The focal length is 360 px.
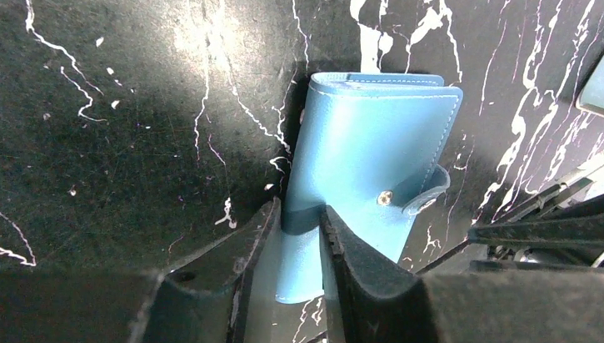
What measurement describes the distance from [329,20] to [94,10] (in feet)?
0.23

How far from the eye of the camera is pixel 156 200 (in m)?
0.12

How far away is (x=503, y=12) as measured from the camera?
0.574 feet

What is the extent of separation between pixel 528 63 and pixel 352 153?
0.500 feet

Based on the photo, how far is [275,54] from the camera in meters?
0.12

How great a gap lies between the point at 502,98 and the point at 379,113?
0.13 metres

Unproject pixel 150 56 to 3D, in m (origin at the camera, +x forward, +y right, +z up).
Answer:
(0.097, -0.041, 0.031)

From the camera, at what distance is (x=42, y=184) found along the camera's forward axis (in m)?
0.10

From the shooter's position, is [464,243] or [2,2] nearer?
[2,2]

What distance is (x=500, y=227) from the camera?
13.1 centimetres

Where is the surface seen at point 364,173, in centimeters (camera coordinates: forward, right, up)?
(14.8, 2.6, -0.1)

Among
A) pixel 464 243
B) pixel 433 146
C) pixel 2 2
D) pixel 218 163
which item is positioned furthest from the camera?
pixel 464 243

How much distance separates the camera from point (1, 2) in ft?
0.25

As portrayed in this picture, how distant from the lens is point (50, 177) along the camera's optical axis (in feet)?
0.33

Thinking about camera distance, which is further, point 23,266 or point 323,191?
point 323,191

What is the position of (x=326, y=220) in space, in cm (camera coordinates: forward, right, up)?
(11.9, 0.8, -1.6)

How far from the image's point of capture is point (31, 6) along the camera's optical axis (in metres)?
0.08

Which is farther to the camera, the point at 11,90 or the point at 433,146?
the point at 433,146

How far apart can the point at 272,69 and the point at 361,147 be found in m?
0.04

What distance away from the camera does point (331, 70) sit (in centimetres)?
13.4

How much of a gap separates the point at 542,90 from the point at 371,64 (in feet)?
0.56

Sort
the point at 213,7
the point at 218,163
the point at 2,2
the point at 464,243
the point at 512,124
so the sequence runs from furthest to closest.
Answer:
the point at 464,243
the point at 512,124
the point at 218,163
the point at 213,7
the point at 2,2

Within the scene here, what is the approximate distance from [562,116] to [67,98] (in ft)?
1.10
